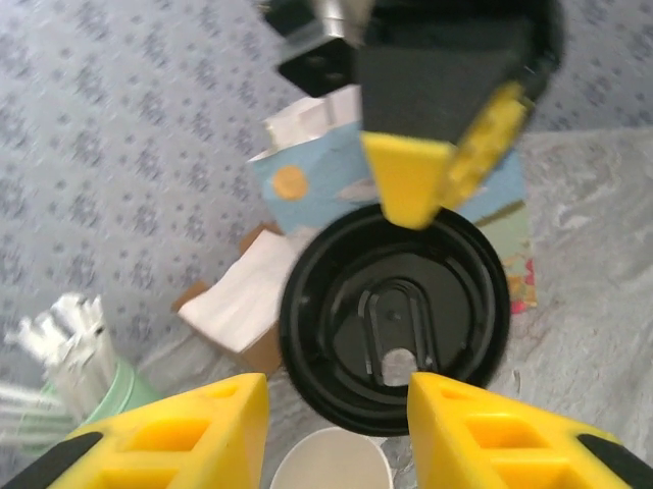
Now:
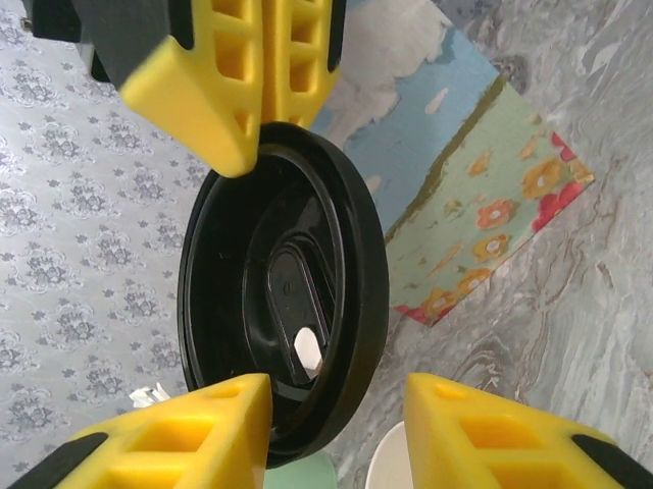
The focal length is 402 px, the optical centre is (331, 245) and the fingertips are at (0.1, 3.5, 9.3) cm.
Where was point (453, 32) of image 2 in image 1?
[511, 152]
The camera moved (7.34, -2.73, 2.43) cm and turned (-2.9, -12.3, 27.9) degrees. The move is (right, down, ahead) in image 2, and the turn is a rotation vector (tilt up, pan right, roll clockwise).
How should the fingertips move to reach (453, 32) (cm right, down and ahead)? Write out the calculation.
Match in image 1: (511, 152)
Lens distortion: small
With the camera's turn undone = (511, 152) rotated by (2.9, 12.3, -27.9) degrees = (546, 12)
Shift in x = 546 - 453 = 93 px
Pixels from centre = 546 - 331 = 215 px
Depth = (focal length · move right - pixels from centre · move ahead) / shift = (402 · 7.34 - 215 · 2.43) / 93 = (2950.68 - 522.45) / 93 = 2428.23 / 93 = 26.1 cm
Right of the camera ≈ 8.0 cm
Down from the camera ≈ -14.0 cm
Offset = (right, down, depth) - fingertips = (8.0, -14.0, 26.1) - (0.1, 3.5, 9.3) = (7.9, -17.5, 16.8) cm
Between the fingers? no
